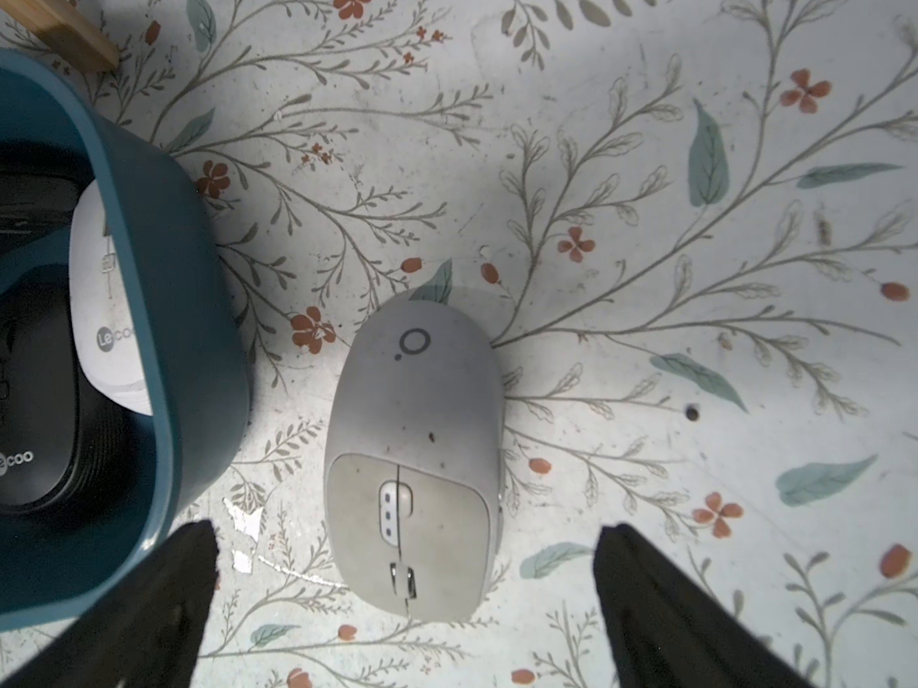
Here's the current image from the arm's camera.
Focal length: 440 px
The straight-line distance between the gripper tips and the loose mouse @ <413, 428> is 47 millimetres.
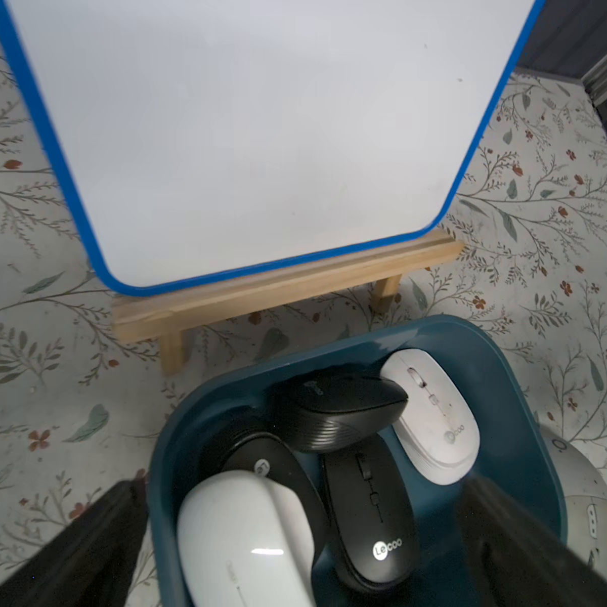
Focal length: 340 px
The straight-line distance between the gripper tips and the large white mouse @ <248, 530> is 103 millimetres.
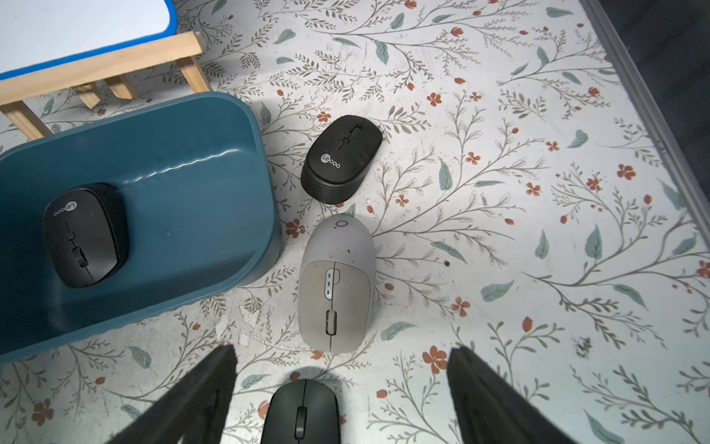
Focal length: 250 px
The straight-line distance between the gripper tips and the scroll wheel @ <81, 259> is 266 millimetres.
